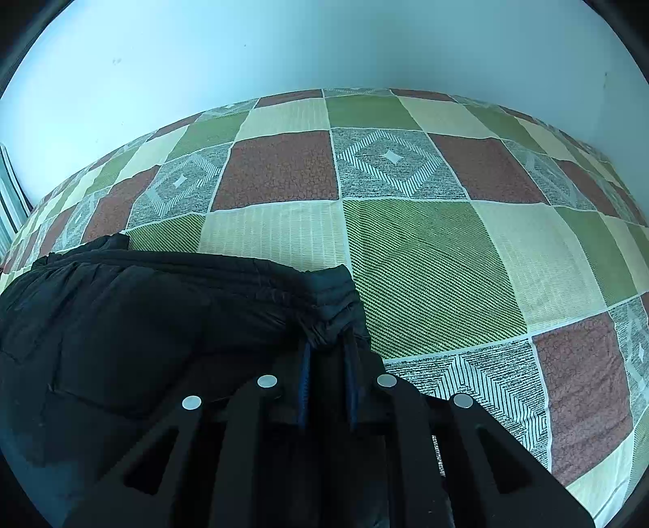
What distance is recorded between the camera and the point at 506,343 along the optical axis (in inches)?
3.93

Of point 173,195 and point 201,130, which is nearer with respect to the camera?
point 173,195

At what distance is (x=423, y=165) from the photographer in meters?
0.180

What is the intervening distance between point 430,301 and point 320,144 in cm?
16.6

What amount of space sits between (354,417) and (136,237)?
0.206 metres

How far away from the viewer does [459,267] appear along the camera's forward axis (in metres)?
0.127

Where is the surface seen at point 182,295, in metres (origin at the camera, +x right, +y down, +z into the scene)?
(-0.077, 0.012, 0.115)

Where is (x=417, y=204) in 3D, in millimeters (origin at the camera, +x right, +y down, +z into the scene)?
(59, -45, 155)

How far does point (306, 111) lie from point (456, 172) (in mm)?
187

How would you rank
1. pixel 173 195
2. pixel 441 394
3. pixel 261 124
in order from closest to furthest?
1. pixel 441 394
2. pixel 173 195
3. pixel 261 124

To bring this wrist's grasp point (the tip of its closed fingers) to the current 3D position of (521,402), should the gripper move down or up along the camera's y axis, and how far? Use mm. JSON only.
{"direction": "down", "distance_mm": 27}

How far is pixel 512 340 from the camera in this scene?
10.0 centimetres

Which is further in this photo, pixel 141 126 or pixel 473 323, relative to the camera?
pixel 141 126

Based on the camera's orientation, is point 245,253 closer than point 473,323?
No

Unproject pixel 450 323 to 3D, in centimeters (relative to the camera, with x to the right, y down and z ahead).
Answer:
(6.0, 2.5, 11.0)

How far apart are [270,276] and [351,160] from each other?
0.413ft

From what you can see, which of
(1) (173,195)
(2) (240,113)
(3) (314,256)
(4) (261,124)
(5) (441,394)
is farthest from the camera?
(2) (240,113)

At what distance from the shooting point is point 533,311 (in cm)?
10.6

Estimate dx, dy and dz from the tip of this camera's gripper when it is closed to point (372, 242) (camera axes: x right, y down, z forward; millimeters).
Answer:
(24, -53, 10)

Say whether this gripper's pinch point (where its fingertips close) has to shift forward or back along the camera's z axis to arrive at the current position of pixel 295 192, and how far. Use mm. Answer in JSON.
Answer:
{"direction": "forward", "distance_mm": 38}

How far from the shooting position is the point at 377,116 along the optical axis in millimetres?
234

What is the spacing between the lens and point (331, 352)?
9.9cm

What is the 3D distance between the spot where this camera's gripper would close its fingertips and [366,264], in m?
0.045

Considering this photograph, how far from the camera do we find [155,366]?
0.098 m

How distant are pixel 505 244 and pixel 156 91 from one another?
556 millimetres

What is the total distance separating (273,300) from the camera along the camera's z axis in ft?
0.374

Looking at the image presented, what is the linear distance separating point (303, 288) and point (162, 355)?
0.269 feet
